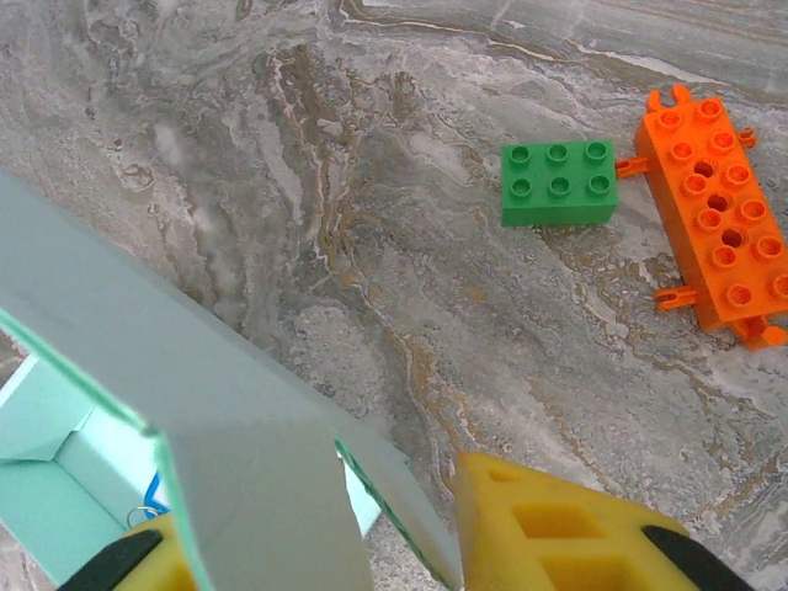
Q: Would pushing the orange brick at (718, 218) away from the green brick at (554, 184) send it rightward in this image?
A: yes
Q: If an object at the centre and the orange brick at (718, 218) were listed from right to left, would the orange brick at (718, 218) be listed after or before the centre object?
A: before
